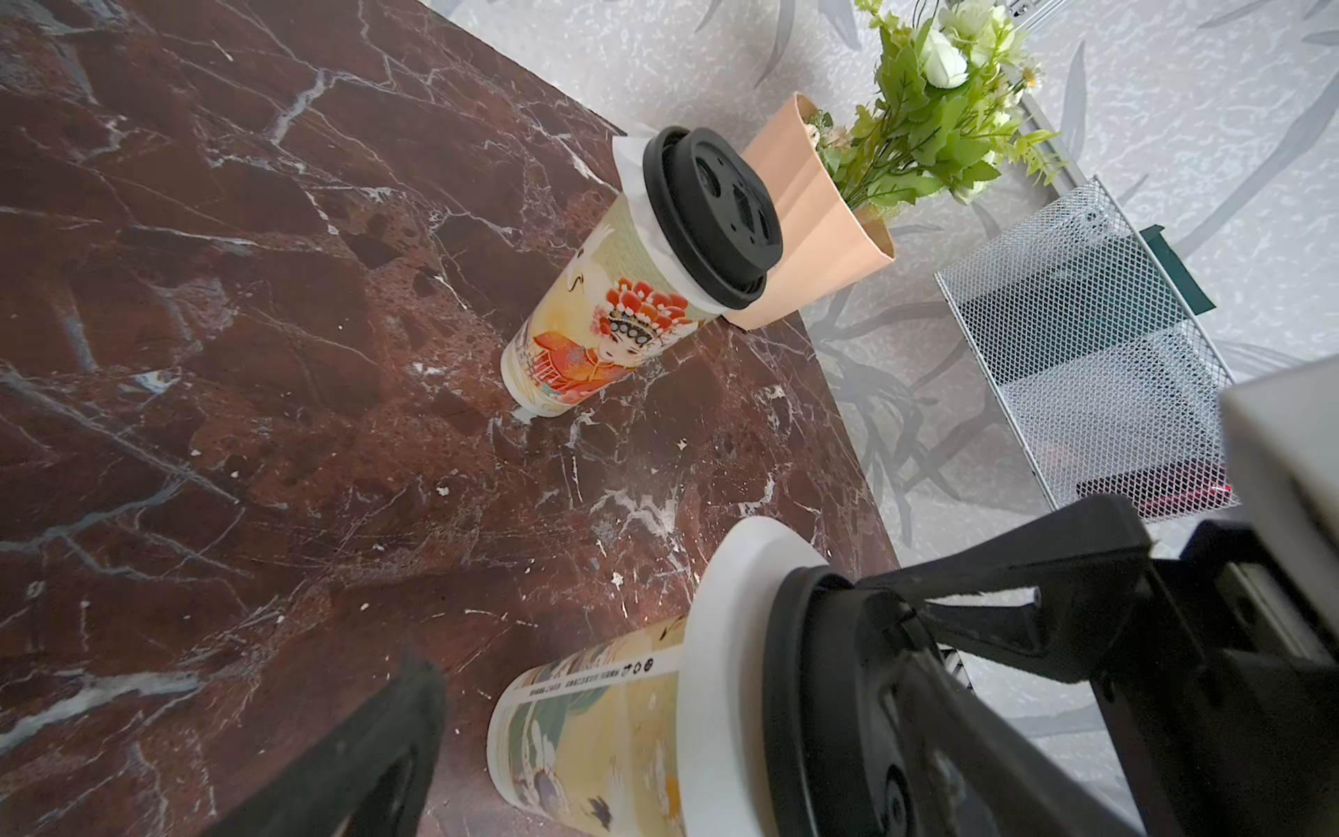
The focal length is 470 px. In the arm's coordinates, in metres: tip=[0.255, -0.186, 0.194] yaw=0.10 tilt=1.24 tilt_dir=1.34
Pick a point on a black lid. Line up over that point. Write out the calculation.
Black lid: pixel (708, 196)
Going straight down, the gripper lands at: (373, 737)
Gap right in the image ≈ 0.018 m
Gap up in the image ≈ 0.182 m
Image right, in the arm's axes = (cos(yaw), sin(yaw)) = (cos(0.10), sin(0.10)) = (0.995, 0.100)
Image up, in the arm's axes = (-sin(yaw), cos(yaw)) = (-0.100, 0.995)
Move = gap right · image right + gap up · image up = 0.018 · (0.995, 0.100) + 0.182 · (-0.100, 0.995) = (0.000, 0.183) m
Goal = tip + move = (0.255, -0.186) + (0.000, 0.183) = (0.255, -0.003) m
Distance to move = √(0.000² + 0.183²) = 0.183 m
Lined up already (within 0.02 m)? 0.183 ≥ 0.02, so no
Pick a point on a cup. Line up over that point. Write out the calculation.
Cup: pixel (671, 263)
Going straight down, the gripper lands at: (373, 737)
Gap right in the image ≈ 0.022 m
Gap up in the image ≈ 0.168 m
Image right, in the arm's axes = (cos(yaw), sin(yaw)) = (cos(0.10), sin(0.10)) = (0.995, 0.100)
Image up, in the arm's axes = (-sin(yaw), cos(yaw)) = (-0.100, 0.995)
Move = gap right · image right + gap up · image up = 0.022 · (0.995, 0.100) + 0.168 · (-0.100, 0.995) = (0.005, 0.169) m
Goal = tip + move = (0.255, -0.186) + (0.005, 0.169) = (0.260, -0.017) m
Distance to move = √(0.005² + 0.169²) = 0.169 m
Lined up already (within 0.02 m)? 0.169 ≥ 0.02, so no
